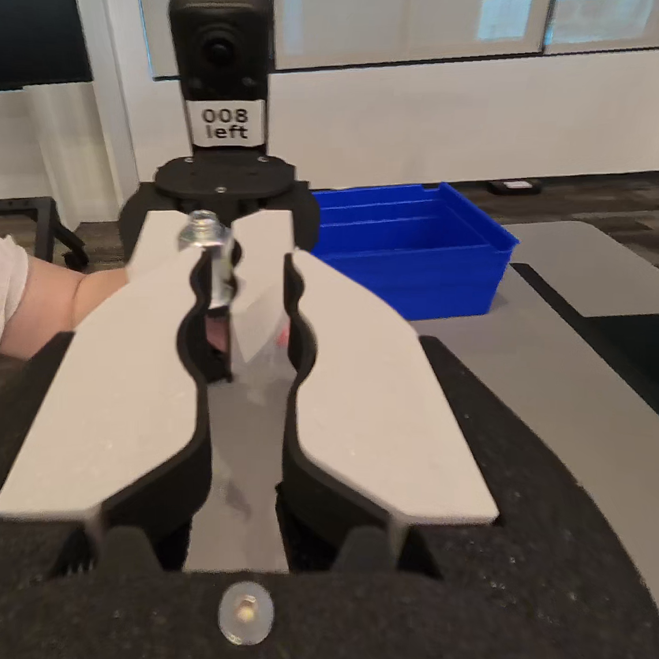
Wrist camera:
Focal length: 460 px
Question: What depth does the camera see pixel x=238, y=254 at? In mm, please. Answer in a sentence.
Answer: From where the picture was taken, pixel x=238, y=254 is about 189 mm away.

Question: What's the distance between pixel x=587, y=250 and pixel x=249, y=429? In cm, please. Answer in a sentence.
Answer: The distance separating pixel x=587, y=250 and pixel x=249, y=429 is roughly 59.1 cm.

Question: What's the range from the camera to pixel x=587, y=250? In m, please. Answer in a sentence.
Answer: From the lens, pixel x=587, y=250 is about 0.761 m away.

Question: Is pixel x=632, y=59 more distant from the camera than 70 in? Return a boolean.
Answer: true

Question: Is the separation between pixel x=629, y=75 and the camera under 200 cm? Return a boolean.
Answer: false

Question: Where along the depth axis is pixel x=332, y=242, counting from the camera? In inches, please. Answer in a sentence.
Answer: Along the camera's viewing axis, pixel x=332, y=242 is 28.4 in out.

